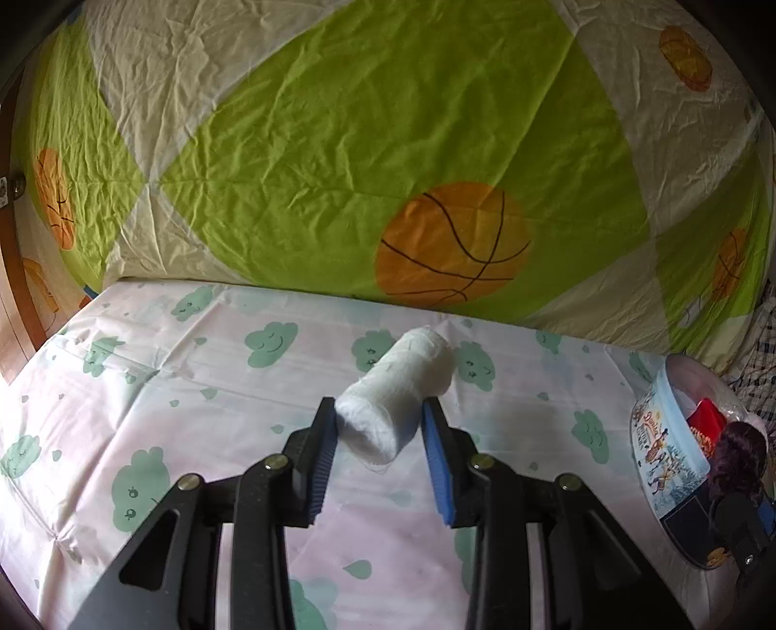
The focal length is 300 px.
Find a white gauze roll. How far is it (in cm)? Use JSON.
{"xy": [378, 412], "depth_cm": 10.3}
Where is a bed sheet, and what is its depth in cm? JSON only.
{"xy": [146, 392], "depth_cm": 17.6}
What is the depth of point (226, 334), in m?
0.254
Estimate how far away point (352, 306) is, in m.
0.311
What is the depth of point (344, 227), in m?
0.248
